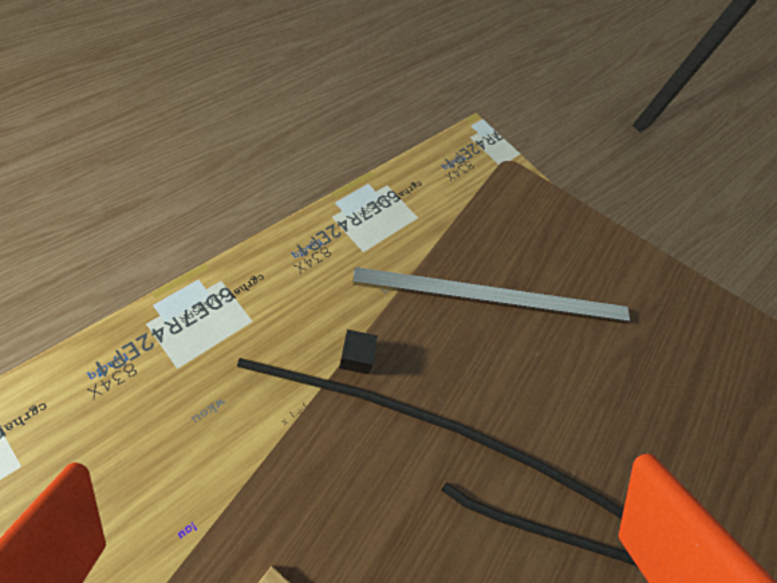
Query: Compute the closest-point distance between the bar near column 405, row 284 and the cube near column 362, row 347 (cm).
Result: 4.4
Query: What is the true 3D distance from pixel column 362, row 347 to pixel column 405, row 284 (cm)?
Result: 6.6
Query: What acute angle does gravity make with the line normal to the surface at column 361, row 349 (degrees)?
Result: 0
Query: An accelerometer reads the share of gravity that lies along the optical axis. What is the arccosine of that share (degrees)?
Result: 30
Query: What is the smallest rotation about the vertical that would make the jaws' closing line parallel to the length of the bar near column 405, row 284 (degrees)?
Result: 6
